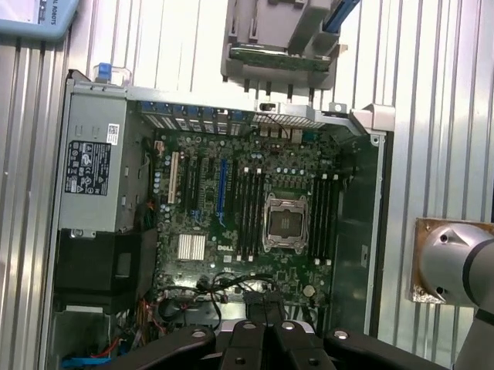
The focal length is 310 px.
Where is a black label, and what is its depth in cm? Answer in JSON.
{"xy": [88, 161], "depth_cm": 36.6}
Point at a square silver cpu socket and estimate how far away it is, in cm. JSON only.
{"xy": [285, 215], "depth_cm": 52.9}
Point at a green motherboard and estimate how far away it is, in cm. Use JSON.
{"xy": [248, 204], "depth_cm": 52.6}
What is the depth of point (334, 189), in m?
0.538
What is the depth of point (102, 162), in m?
0.368
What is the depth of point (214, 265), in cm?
52.0
